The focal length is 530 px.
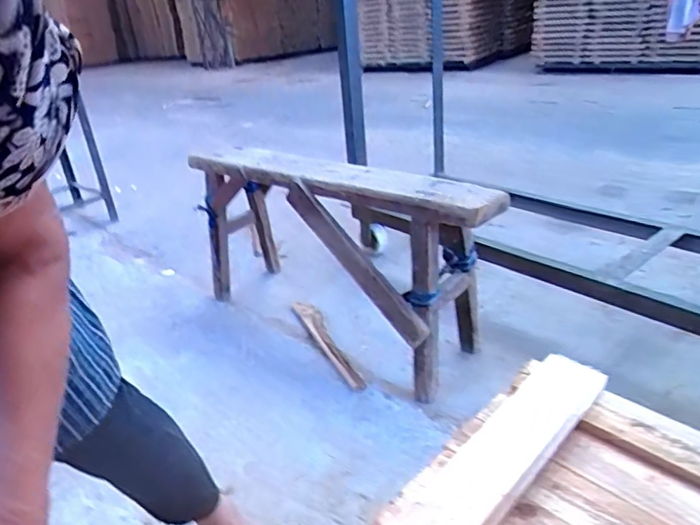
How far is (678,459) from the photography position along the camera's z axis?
1.815 ft

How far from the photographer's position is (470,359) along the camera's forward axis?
1.301 meters

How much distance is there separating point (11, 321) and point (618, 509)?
553 mm

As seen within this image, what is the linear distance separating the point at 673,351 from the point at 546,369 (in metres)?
0.703

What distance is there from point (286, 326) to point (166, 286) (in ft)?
1.663

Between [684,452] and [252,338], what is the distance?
3.513 ft

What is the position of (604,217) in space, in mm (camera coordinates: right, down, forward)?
(694, -123, 1438)

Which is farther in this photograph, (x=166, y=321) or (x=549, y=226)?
(x=549, y=226)

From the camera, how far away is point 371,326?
4.546 feet

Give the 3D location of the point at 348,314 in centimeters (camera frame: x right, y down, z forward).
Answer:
(-0.3, 14.2, 145.1)

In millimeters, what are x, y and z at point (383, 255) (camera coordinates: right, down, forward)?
(114, -24, 1791)

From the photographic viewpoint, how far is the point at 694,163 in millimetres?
2143

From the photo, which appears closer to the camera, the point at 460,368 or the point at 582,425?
the point at 582,425

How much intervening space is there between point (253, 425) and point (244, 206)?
74.2cm

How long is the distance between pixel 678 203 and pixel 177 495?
1936mm

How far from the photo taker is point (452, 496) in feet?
1.710

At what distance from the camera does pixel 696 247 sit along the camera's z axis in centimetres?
131.8

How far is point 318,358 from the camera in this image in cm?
131.5

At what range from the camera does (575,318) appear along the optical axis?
1.297 m

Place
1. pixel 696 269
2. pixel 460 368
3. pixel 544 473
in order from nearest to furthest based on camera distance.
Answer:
1. pixel 544 473
2. pixel 460 368
3. pixel 696 269

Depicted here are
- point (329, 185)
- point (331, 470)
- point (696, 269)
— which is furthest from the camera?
point (696, 269)

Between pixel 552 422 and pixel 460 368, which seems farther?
pixel 460 368

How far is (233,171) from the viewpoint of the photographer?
137.5 cm
